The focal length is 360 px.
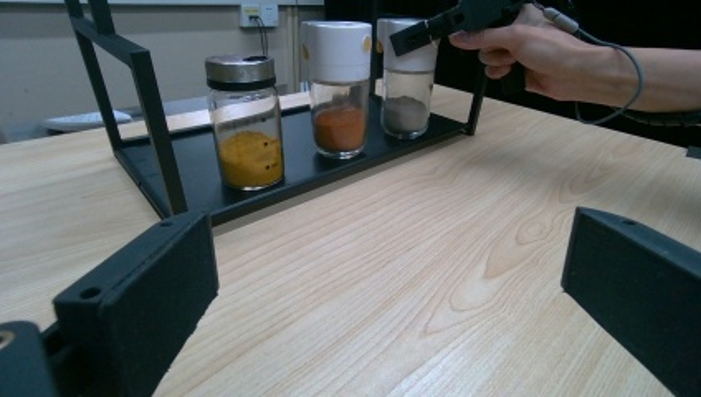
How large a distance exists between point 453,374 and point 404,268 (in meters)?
0.087

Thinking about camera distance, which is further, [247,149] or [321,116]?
[321,116]

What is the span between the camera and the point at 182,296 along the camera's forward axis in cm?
7.7

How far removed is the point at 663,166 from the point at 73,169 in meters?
0.707

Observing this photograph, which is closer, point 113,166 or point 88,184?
point 88,184

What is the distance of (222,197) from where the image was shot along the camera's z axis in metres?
0.335

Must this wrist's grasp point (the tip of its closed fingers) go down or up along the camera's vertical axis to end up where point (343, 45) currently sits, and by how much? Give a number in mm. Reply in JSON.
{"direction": "up", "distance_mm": 159}

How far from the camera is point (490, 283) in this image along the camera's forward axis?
25.8 centimetres

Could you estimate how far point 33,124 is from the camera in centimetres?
127.8

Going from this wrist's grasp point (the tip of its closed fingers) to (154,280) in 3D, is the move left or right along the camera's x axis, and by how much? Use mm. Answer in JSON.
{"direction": "left", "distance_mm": 46}

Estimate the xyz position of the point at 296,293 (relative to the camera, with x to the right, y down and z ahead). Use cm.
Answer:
(-3.6, 6.4, 24.2)

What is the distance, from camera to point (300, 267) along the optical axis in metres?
0.265

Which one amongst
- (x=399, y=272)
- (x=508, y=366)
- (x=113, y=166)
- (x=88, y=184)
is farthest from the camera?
(x=113, y=166)

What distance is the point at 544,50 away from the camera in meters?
0.348

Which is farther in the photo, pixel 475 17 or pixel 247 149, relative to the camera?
pixel 475 17

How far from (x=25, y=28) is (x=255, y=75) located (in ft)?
4.603

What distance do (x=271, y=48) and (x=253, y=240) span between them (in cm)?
174.2

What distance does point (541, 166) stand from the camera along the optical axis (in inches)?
17.50

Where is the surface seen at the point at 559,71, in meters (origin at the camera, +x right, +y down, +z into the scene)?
(0.208, -0.127, 0.355)

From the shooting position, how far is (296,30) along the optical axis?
184.7 cm

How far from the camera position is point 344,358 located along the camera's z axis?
7.90 inches

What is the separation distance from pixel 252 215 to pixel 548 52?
1.060ft

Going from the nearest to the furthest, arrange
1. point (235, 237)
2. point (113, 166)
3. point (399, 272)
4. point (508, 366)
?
point (508, 366) < point (399, 272) < point (235, 237) < point (113, 166)

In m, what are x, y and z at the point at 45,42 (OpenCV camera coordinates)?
(-1.036, -0.533, 1.211)

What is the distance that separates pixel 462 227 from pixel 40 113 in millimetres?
1587

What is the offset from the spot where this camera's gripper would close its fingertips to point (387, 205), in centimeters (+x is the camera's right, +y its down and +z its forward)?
(2.6, -0.1, 23.1)

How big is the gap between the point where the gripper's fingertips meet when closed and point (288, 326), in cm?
13.4
